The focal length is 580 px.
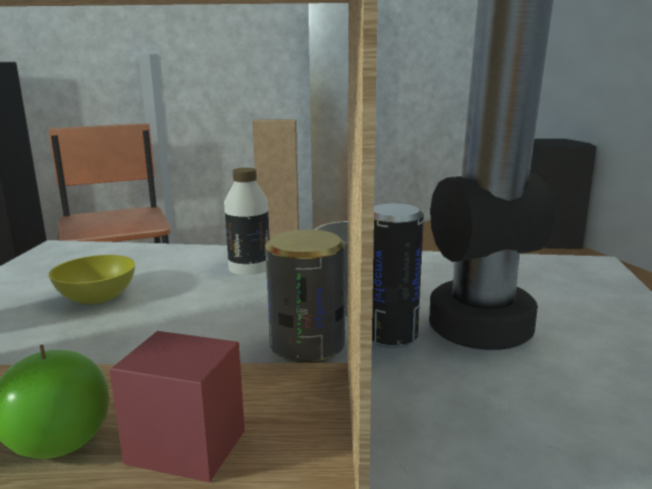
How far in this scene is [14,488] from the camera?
1.254ft

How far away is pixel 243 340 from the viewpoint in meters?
0.587

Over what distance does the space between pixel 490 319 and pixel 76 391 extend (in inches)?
14.25

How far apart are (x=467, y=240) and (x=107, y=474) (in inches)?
13.70

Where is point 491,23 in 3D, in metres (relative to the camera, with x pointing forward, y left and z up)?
(0.489, -0.139, 0.185)

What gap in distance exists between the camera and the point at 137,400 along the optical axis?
0.380 metres

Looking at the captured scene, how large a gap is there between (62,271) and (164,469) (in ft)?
1.265

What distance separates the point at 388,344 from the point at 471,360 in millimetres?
78

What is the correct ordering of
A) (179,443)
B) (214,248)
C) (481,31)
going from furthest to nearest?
1. (214,248)
2. (481,31)
3. (179,443)

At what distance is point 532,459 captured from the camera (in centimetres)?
41.3

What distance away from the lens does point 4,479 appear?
391 millimetres

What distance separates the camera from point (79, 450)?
41.8cm

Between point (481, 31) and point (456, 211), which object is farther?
point (456, 211)

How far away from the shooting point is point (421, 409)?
473 mm

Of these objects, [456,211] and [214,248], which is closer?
[456,211]

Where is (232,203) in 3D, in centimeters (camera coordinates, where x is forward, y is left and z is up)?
(73.3, 11.7, 5.2)

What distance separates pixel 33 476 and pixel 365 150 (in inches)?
12.52

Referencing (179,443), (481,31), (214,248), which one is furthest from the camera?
(214,248)

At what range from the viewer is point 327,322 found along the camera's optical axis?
1.745 ft

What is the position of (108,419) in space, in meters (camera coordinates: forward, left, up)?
(0.453, 0.169, -0.136)

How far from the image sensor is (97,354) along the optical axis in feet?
1.849

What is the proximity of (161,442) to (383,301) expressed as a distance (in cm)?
24.5

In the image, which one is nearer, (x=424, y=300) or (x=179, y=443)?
(x=179, y=443)
